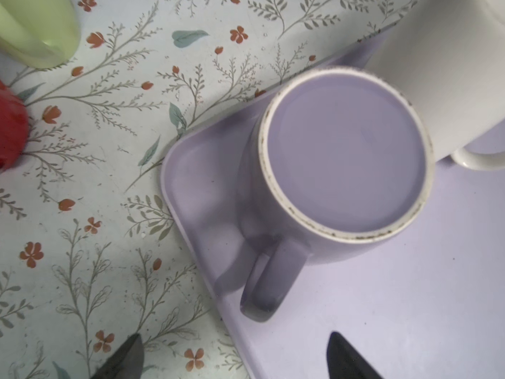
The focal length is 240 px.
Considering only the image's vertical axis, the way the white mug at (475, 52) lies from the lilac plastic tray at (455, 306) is up.
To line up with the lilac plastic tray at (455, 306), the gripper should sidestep right.
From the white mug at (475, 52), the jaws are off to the left as seen in the photo.
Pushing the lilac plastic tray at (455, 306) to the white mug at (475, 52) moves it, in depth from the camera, closer
